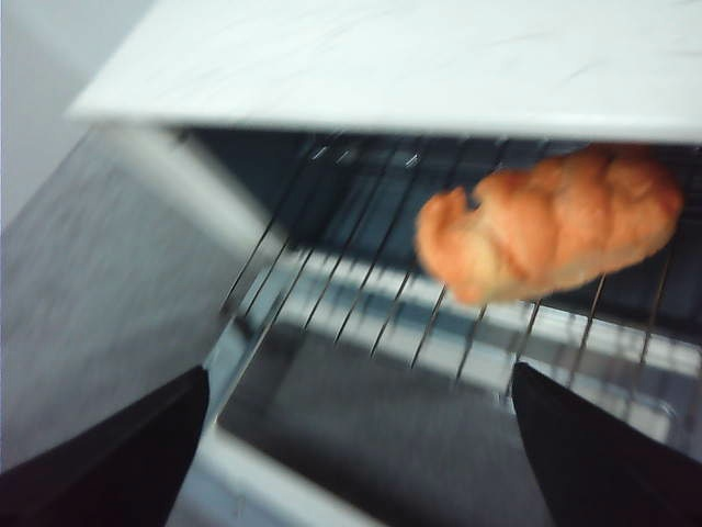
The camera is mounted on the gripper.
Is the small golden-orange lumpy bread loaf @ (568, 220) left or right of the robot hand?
right
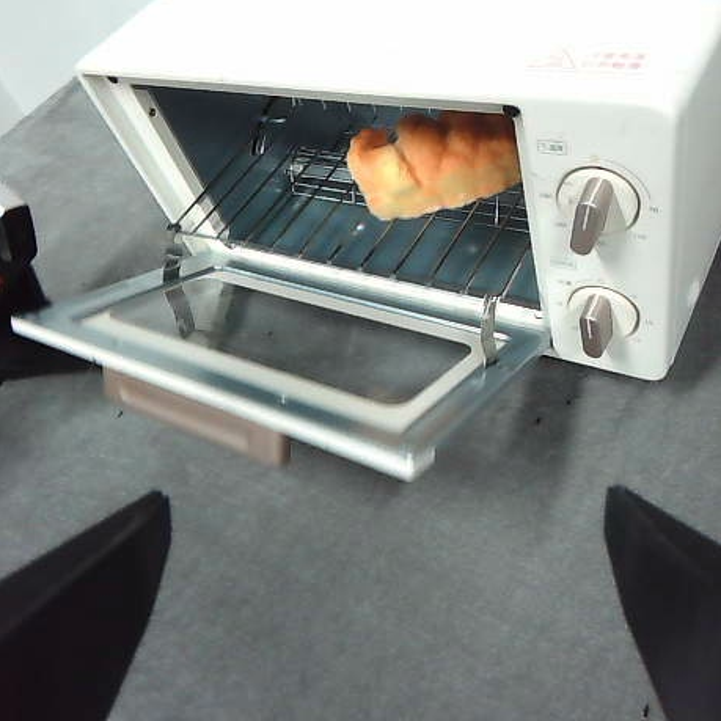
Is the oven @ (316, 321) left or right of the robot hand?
left
